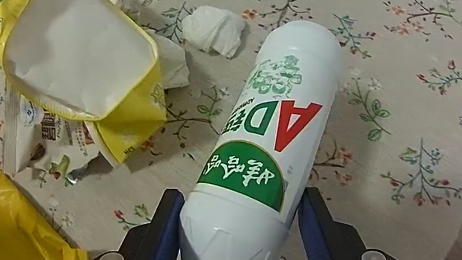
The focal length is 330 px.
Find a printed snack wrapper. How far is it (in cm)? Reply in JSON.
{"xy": [47, 149], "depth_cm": 18.6}
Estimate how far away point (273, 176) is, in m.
0.102
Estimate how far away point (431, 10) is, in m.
0.233
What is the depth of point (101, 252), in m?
0.167
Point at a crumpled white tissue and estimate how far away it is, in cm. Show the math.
Pixel: (215, 29)
Edge pixels: (207, 52), (216, 7)
Size in the image = √((216 − 207)² + (52 − 7)²) = 46 px
Real size ≈ 3.2 cm
Depth = focal length × real size / size in the image = 330 × 3.2 / 46 = 23.0 cm
